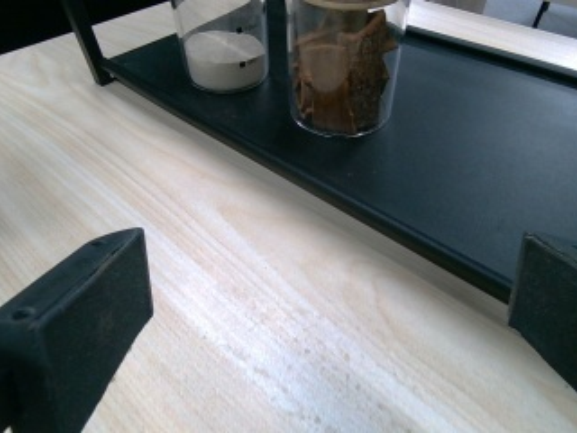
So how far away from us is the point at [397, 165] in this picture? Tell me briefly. Roughly 21 cm from the viewpoint.
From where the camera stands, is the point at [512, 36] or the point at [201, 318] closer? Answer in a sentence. The nearer one is the point at [201, 318].
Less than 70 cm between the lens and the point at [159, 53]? Yes.
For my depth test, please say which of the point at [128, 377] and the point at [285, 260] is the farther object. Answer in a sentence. The point at [285, 260] sits farther back.
